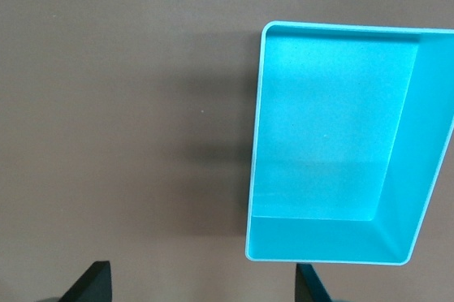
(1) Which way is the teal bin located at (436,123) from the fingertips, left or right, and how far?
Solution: Right 28.1 centimetres.
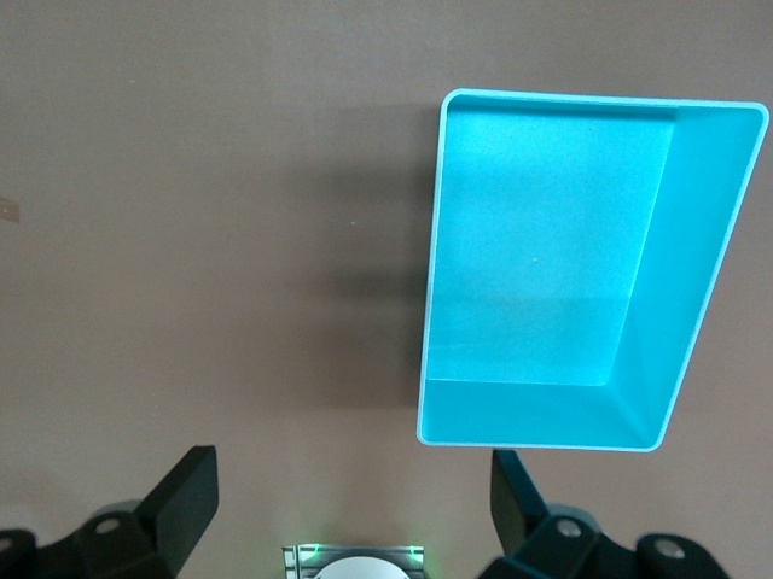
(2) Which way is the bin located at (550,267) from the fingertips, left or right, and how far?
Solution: Right 18.2 centimetres.
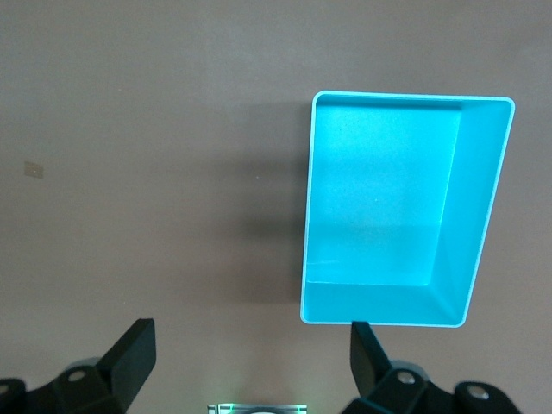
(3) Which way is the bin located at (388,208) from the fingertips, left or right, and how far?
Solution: Right 19.1 centimetres.
